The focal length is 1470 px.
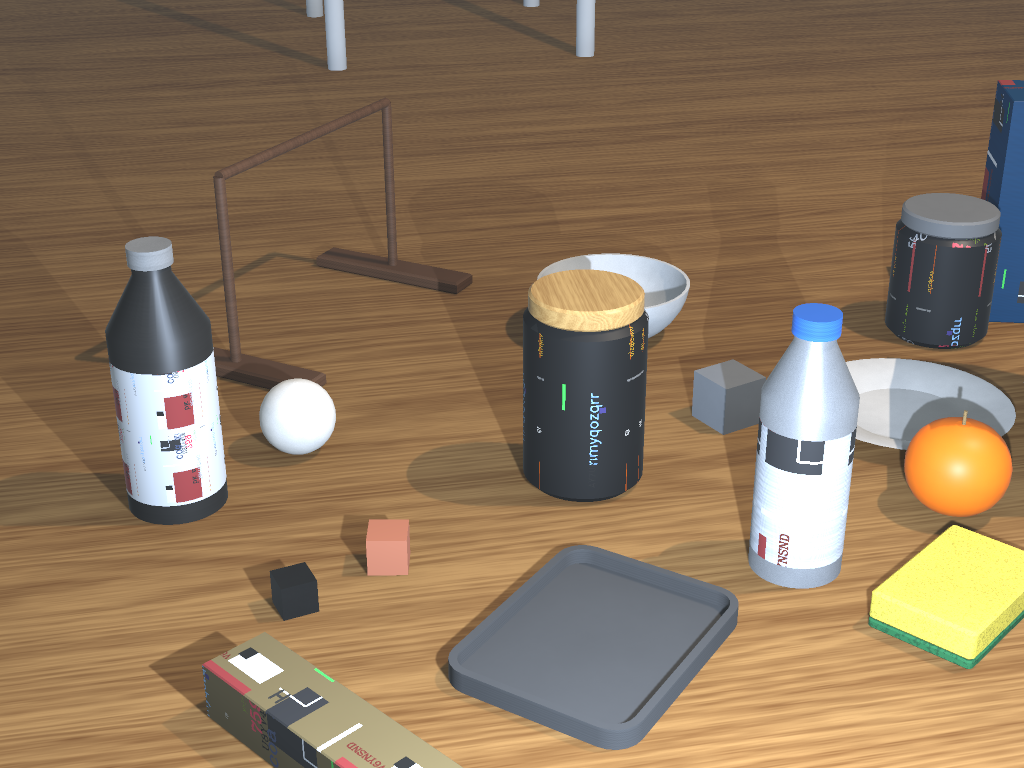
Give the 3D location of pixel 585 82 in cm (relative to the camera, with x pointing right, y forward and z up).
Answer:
(10.5, 210.5, 43.2)

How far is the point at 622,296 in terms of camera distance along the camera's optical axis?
100.3 cm

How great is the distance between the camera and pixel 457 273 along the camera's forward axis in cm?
140.9

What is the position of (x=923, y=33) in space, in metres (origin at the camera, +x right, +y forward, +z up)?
(0.666, 2.378, 0.567)

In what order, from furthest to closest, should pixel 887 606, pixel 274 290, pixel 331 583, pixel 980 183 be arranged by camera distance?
pixel 980 183, pixel 274 290, pixel 331 583, pixel 887 606

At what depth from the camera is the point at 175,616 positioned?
3.021 ft

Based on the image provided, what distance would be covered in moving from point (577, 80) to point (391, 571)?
4.250ft

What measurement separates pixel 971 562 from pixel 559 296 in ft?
1.047

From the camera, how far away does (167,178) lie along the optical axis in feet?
5.626

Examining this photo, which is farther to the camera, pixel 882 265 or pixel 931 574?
pixel 882 265

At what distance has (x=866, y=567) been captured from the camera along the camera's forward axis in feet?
3.175

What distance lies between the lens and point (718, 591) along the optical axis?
91.9 cm

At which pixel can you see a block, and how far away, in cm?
[727,396], 112.2 cm

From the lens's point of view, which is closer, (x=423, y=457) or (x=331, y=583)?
(x=331, y=583)

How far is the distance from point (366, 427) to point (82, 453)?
0.216 m

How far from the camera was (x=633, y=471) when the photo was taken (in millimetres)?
1047

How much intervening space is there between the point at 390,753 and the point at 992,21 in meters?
2.074

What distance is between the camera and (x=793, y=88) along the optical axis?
6.793ft

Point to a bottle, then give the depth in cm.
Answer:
[165,392], 97.6 cm
